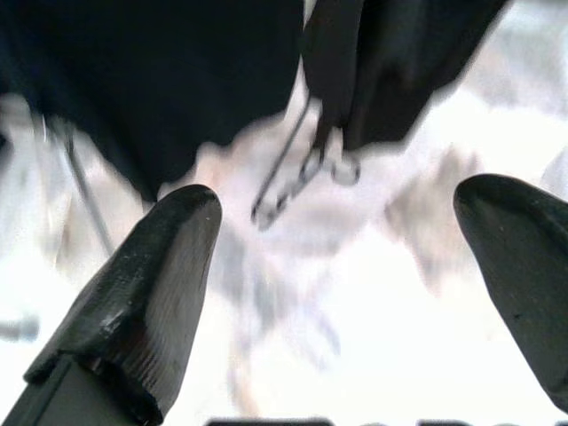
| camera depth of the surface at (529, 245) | 7.3 centimeters |
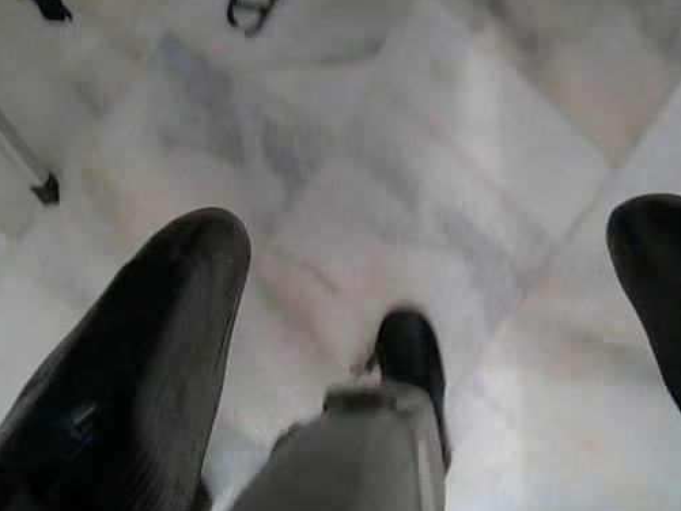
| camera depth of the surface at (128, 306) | 6.8 centimeters |
